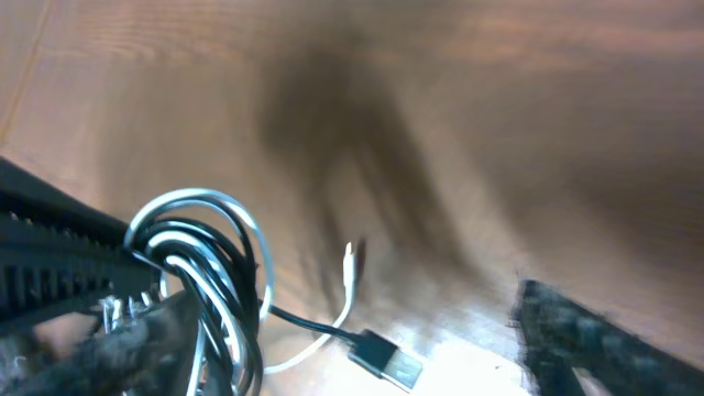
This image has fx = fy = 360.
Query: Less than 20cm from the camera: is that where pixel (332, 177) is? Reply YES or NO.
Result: NO.
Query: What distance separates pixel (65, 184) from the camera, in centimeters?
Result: About 49.8cm from the camera.
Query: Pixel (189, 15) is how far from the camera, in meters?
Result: Roughly 0.397m from the viewpoint.
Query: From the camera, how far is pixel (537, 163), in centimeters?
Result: Maybe 18.1cm.
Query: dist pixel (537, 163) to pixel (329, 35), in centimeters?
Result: 18.2cm or so.
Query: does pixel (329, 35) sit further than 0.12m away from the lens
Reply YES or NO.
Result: YES.
